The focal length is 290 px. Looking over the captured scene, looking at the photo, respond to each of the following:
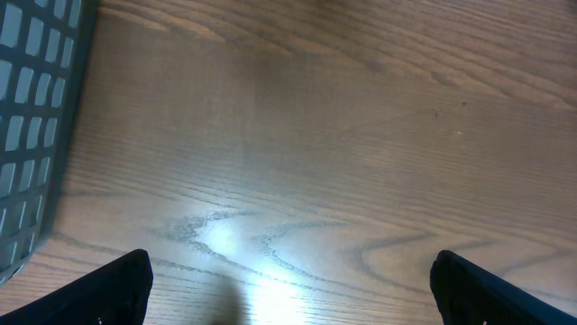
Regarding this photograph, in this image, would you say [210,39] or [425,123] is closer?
[210,39]

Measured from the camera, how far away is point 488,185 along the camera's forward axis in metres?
0.36

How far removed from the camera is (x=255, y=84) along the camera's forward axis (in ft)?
1.06

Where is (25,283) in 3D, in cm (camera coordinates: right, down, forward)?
(-28.9, 13.0, 31.5)

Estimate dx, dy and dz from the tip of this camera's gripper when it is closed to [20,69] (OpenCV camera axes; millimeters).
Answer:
(-188, -99, 107)

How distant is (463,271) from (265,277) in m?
0.29

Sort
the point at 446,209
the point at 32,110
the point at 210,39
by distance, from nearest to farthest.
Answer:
the point at 32,110 → the point at 210,39 → the point at 446,209

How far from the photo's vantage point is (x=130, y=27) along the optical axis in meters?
0.30

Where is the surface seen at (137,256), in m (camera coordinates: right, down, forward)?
(-0.047, 0.028, 0.088)

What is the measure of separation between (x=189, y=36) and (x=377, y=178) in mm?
263

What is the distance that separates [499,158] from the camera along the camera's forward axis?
362mm

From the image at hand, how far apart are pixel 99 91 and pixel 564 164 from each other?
0.56 metres

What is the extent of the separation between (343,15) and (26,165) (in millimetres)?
333

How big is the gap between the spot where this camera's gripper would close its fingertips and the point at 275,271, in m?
0.27

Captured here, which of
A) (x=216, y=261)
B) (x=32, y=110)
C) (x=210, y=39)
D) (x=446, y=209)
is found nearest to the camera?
(x=32, y=110)

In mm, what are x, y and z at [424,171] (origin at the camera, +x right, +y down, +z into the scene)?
(161, 9, 353)

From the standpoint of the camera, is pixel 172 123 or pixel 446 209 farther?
pixel 446 209

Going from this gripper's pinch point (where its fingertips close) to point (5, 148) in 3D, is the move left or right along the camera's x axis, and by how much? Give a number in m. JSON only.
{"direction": "left", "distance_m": 0.203}

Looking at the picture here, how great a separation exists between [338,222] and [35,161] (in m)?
0.30

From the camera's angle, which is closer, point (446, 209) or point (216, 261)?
point (216, 261)

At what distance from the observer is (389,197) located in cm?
35.1

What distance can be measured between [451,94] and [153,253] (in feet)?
1.29

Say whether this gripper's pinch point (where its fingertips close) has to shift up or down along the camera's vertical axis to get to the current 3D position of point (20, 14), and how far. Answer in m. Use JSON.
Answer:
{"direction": "up", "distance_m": 0.131}

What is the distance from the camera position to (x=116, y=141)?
31.3 cm

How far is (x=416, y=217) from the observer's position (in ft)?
1.17

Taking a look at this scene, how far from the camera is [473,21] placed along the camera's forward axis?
343mm

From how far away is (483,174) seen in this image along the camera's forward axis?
36.1 centimetres
